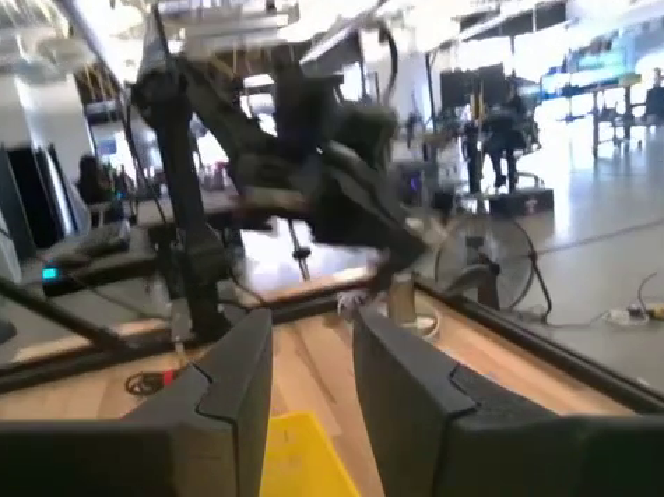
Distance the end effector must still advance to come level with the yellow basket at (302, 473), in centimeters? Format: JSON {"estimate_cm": 20.9}
